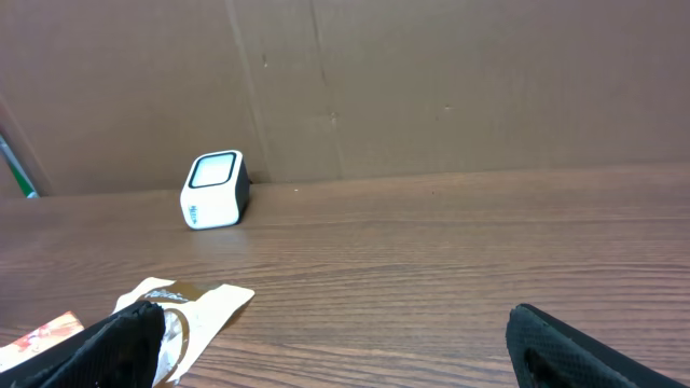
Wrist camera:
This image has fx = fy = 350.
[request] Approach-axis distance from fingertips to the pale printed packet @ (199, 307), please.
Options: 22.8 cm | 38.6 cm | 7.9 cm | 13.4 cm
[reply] 22.8 cm
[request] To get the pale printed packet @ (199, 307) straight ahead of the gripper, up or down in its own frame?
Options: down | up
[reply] down
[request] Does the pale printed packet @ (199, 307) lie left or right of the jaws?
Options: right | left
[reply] left
